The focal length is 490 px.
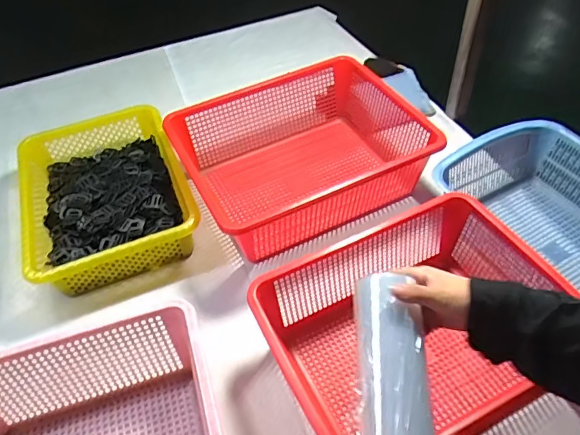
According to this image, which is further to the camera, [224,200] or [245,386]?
[224,200]

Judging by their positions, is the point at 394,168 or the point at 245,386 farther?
the point at 394,168

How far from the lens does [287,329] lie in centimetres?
68.0

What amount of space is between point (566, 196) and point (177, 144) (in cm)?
64.2

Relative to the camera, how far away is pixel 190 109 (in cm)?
84.3

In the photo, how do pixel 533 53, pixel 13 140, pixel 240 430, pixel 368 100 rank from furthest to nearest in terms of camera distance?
pixel 533 53, pixel 13 140, pixel 368 100, pixel 240 430

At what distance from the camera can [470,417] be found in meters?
0.582

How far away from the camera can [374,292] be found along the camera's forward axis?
0.468 m

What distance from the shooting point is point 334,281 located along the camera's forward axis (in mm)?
683

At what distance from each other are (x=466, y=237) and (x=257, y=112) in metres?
0.443

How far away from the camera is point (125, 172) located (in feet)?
2.840

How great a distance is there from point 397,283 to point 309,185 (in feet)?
1.471

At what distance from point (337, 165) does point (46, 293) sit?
21.76 inches

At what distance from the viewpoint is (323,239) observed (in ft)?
2.656

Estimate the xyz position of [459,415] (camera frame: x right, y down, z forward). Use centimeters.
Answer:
(20.5, 24.1, 59.3)

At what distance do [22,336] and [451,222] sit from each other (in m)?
0.642

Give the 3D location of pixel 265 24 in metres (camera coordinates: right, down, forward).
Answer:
(-0.060, -0.467, 1.184)

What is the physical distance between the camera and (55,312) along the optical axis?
0.735m

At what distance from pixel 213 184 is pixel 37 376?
1.386 feet

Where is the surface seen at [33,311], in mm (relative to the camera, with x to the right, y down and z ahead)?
(-388, 143, 740)

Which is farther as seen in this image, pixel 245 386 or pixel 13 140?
pixel 13 140

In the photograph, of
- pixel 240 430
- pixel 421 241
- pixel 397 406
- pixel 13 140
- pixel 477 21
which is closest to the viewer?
pixel 397 406

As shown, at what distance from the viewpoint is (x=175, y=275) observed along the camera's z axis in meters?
0.777
